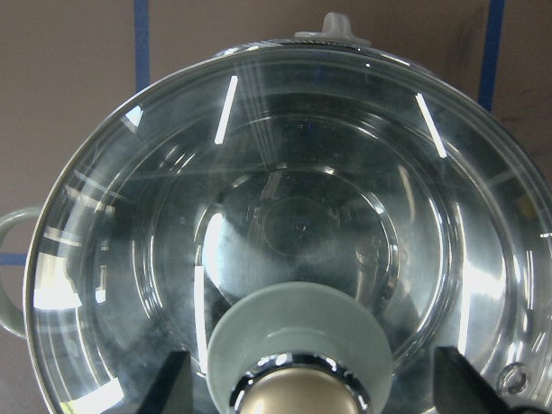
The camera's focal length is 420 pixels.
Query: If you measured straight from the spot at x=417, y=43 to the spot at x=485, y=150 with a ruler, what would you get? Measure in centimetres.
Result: About 14.4 cm.
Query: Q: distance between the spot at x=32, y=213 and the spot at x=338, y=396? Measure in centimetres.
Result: About 15.7 cm.
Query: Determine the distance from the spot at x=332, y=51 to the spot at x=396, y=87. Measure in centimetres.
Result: About 2.9 cm.
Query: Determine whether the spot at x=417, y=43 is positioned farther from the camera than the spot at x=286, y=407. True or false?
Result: True.
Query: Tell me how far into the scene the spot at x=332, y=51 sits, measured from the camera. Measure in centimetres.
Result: About 16.0 cm.
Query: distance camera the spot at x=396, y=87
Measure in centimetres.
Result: About 16.5 cm.
